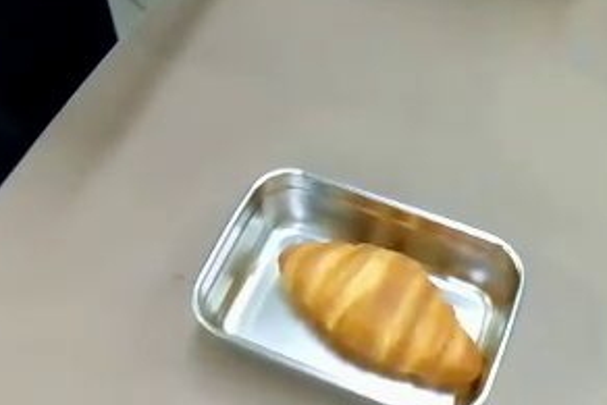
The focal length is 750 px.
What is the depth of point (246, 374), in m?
0.475
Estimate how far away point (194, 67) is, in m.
0.607
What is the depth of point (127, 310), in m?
0.493
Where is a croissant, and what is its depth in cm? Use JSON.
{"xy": [368, 300], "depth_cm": 46.0}
